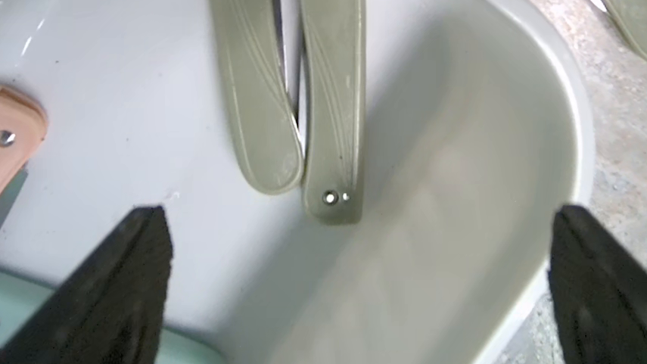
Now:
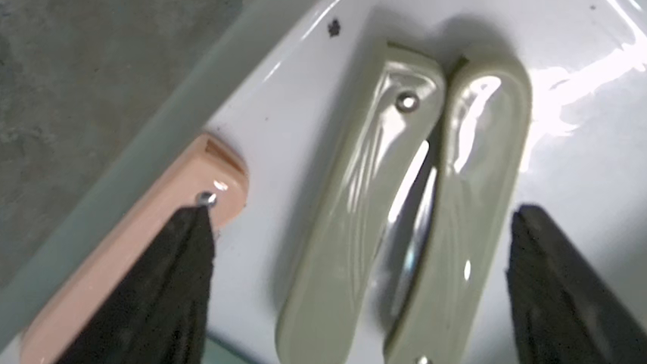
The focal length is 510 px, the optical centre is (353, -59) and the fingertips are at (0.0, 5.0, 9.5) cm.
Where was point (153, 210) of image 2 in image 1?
out of view
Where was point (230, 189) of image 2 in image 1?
[26, 126]
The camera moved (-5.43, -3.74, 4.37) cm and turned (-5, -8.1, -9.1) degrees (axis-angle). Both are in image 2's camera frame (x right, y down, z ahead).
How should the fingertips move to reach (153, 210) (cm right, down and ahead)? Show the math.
Match in image 1: out of view, so can't triangulate
Depth: about 13.8 cm
Right of the camera: about -5.4 cm
Down from the camera: about 6.8 cm
From the fingertips = (right, down, depth) - fingertips = (-5.4, 6.8, 13.8) - (0.0, 5.0, 9.5) = (-5.4, 1.8, 4.3) cm
Would closing now pinch that exact spot? no
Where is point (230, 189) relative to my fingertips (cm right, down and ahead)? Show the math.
Match in image 1: (26, 126)
Lens distortion: small
With the camera's turn undone = (26, 126) rotated by (5, 8.1, 9.1) degrees = (107, 22)
Parallax in y = 22 - 189 = -167 px
Pixels from centre = 22 - (-59) = 81 px
Depth = (focal length * move down - pixels from centre * move ahead) / parallax = (510 * (-3.74) - 81 * 4.37) / (-167) = (-1907.4 - 353.97) / (-167) = -2261.37 / (-167) = 13.5 cm
Right of the camera: about -3.3 cm
Down from the camera: about 6.1 cm
From the fingertips = (right, down, depth) - fingertips = (-3.3, 6.1, 13.5) - (0.0, 5.0, 9.5) = (-3.3, 1.1, 4.0) cm
Would closing now pinch that exact spot? no
